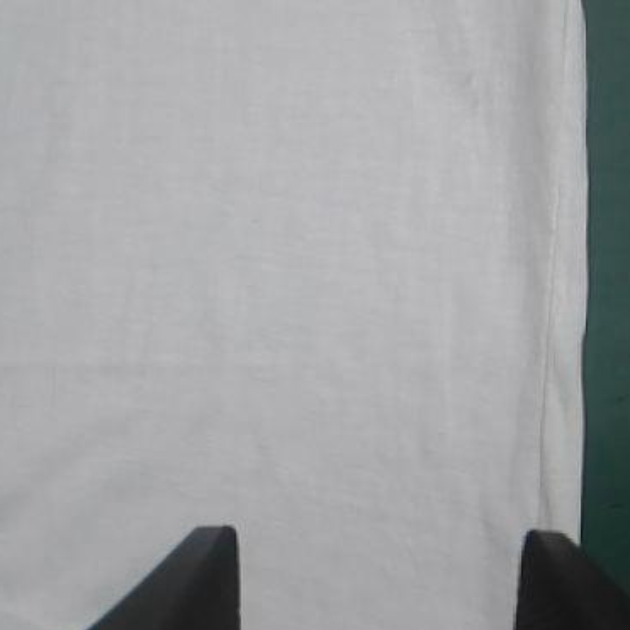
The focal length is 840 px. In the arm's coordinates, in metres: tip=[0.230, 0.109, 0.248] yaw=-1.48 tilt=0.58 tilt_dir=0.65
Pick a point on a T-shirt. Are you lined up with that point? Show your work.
T-shirt: at (202, 306)
Spot straight below the gripper: (534, 526)
Error right in the image ≈ -0.122 m
Error up in the image ≈ 0.077 m
Image right, in the arm's axes = (cos(yaw), sin(yaw)) = (cos(-1.48), sin(-1.48)) = (0.091, -0.996)
Image up, in the arm's axes = (-sin(yaw), cos(yaw)) = (0.996, 0.091)
Move = error right × image right + error up × image up = -0.122 × (0.091, -0.996) + 0.077 × (0.996, 0.091) = (0.066, 0.129) m
New position = tip + move = (0.230, 0.109) + (0.066, 0.129) = (0.296, 0.238) m
Distance to move = √(0.066² + 0.129²) = 0.145 m
Lined up (within 0.02 m)? 0.145 ≥ 0.02, so no
